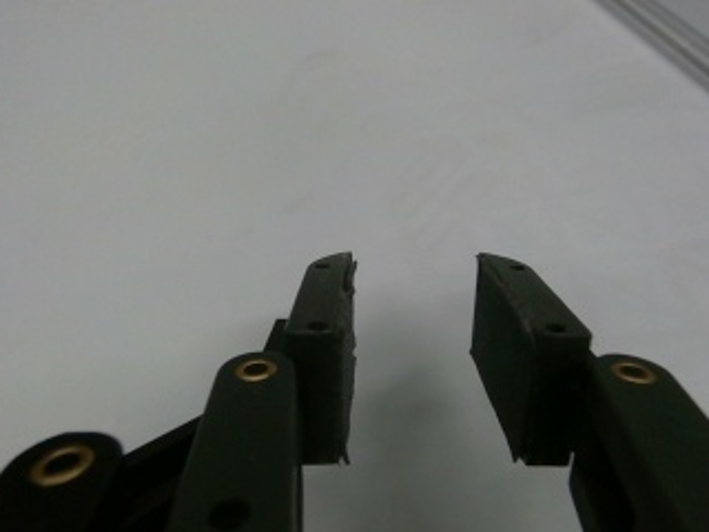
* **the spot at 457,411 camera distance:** 0.122 metres.
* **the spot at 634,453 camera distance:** 0.053 metres.
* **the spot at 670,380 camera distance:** 0.065 metres.
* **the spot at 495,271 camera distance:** 0.091 metres.
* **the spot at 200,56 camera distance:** 0.230 metres.
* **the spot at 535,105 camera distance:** 0.184 metres.
